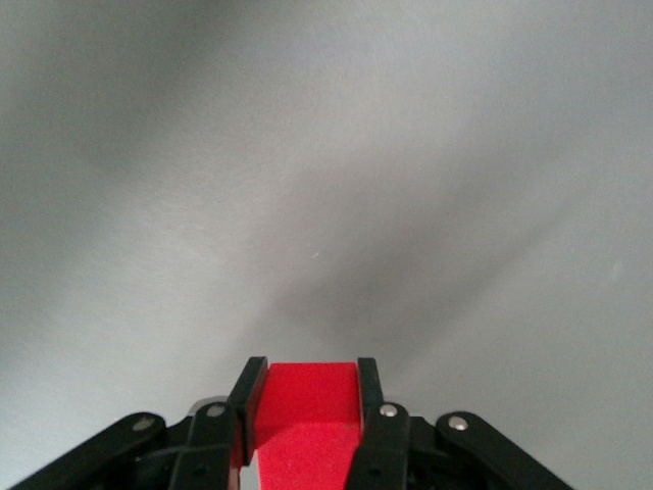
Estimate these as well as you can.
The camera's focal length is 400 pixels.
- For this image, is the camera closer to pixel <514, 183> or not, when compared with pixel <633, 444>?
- yes
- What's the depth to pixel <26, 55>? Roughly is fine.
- 0.26 metres
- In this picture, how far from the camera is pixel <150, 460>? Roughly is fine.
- 0.10 metres
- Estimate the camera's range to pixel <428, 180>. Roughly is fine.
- 0.27 metres
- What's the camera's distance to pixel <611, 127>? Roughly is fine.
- 0.25 metres
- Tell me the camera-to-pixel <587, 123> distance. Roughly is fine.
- 0.25 metres
